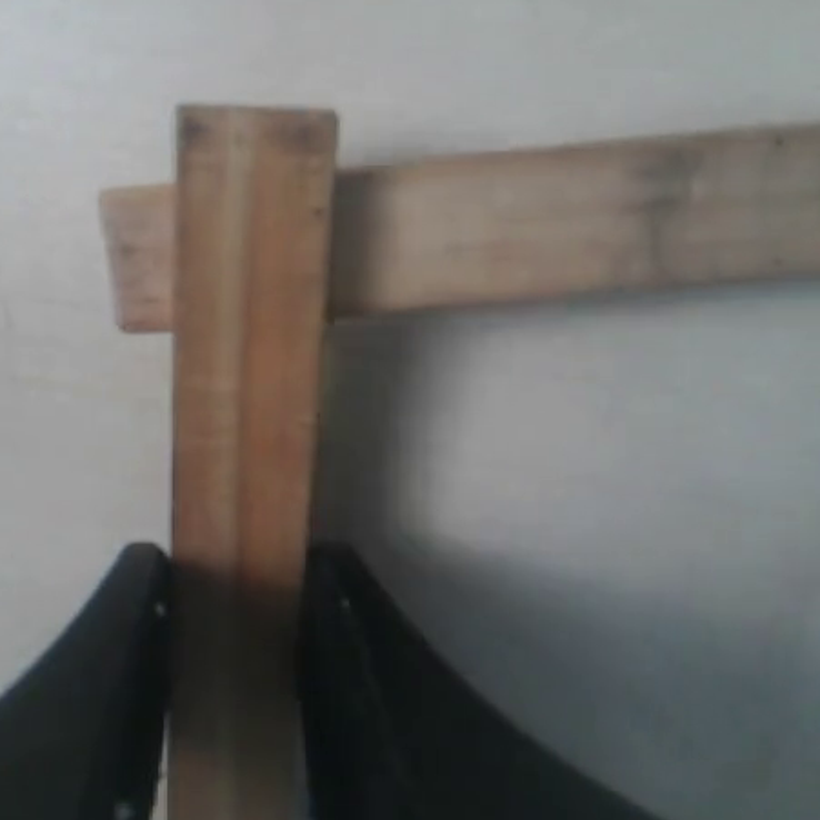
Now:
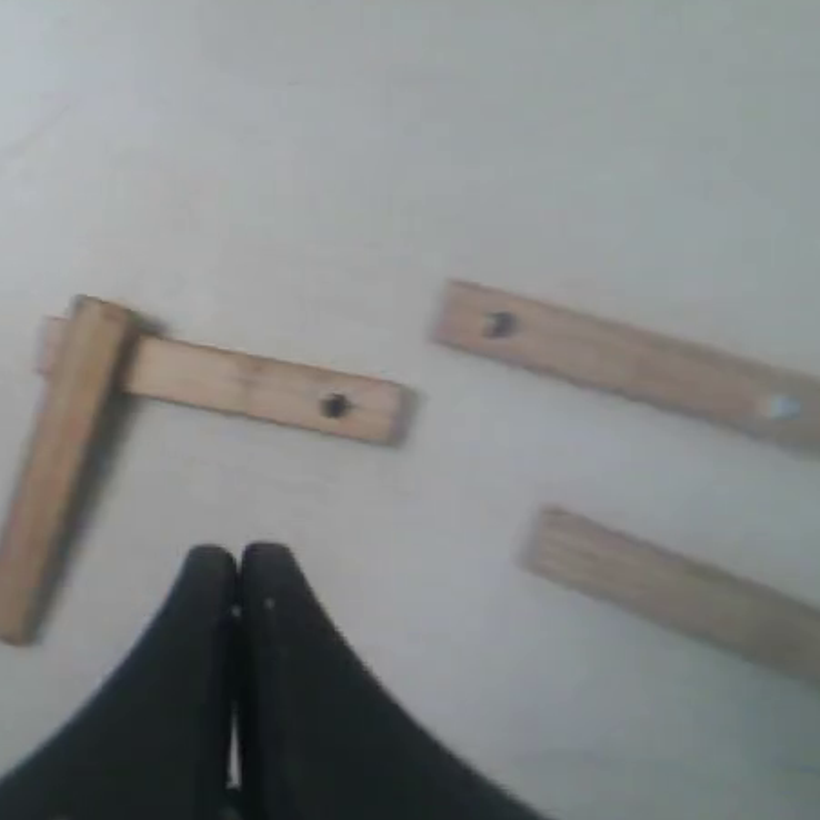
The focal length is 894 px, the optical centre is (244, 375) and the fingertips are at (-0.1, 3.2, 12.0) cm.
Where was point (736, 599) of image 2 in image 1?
out of view
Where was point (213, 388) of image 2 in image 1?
[566, 245]
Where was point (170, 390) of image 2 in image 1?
[461, 280]
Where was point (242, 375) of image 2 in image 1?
[638, 193]
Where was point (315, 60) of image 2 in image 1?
out of view
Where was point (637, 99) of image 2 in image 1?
out of view
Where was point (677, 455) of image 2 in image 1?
out of view
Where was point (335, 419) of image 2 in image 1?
out of view
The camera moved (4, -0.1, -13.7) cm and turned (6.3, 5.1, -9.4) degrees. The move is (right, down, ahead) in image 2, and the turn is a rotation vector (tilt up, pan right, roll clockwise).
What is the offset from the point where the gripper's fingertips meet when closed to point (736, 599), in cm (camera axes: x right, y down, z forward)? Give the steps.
Match in image 1: out of view, so can't triangulate
Depth by eye ≈ 24.0 cm
Right of the camera ≈ 13.0 cm
Down from the camera ≈ 5.9 cm
From the fingertips = (right, down, depth) − fingertips = (13.0, 5.9, 24.0) − (-0.1, 3.2, 12.0) = (13.1, 2.7, 12.0) cm
Is that point where the fingertips would close? no
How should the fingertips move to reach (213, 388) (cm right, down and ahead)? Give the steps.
Match in image 1: (566, 245)
Lens distortion: small
Corrected for the turn = (566, 245) rotated by (-6.3, -5.1, 9.4) degrees = (485, 392)
Shift in x = 485 − 213 = 272 px
Pixels from centre = 485 − 244 = 241 px
Depth = (focal length × move right − pixels from centre × move ahead) ÷ shift = (894 × 4 − 241 × (-13.7)) ÷ 272 = (3576 − (-3301.7)) ÷ 272 = 6877.7 ÷ 272 = 25.3 cm
Right of the camera = (x − centre x) × depth ÷ focal length = (213 − 244) × 25.3 ÷ 894 = -0.9 cm
Down from the camera = (y − centre y) × depth ÷ focal length = (388 − 375) × 25.3 ÷ 894 = 0.4 cm
From the fingertips = (right, down, depth) − fingertips = (-0.9, 0.4, 25.3) − (-0.1, 3.2, 12.0) = (-0.8, -2.8, 13.3) cm
Is that point where the fingertips would close? no
